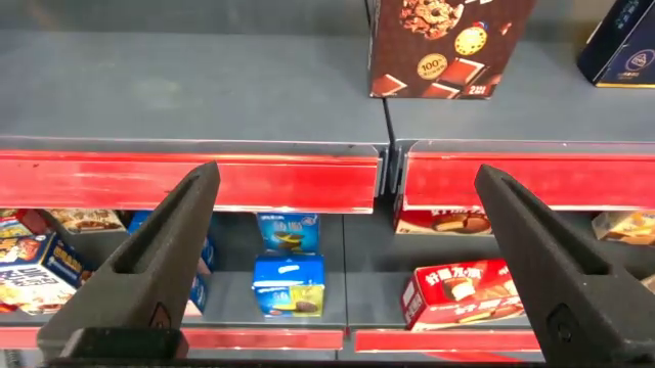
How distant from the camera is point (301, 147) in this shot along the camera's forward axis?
219 mm

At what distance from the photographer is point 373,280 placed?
59.0 cm

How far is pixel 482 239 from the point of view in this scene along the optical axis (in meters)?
0.631

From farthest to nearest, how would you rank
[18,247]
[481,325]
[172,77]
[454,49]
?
[481,325], [18,247], [172,77], [454,49]

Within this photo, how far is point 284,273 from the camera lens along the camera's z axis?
468mm

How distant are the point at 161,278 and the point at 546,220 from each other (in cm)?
10.2

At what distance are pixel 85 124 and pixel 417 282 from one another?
0.441 m

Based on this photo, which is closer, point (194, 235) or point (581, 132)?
point (194, 235)

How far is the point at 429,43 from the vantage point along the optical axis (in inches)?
8.36

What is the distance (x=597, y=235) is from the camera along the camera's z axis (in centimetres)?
63.5

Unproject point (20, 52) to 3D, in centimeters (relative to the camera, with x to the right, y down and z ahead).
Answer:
(-25.3, -10.9, 27.7)

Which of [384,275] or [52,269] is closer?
[52,269]

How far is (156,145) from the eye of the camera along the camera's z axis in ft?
0.717

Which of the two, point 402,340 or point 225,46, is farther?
point 402,340

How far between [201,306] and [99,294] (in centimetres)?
51.0

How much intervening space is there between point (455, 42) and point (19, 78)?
1.053 feet

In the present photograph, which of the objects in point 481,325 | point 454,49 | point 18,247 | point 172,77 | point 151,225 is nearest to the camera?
point 151,225

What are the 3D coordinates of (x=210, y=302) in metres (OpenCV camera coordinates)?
(-0.188, 0.195, 0.546)

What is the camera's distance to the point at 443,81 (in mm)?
233

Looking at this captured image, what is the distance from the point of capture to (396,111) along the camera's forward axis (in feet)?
0.774

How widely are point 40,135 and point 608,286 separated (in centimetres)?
29.3

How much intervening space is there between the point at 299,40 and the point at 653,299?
0.933 ft

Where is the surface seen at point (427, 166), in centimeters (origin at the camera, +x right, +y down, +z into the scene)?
(6.7, -1.1, 21.9)
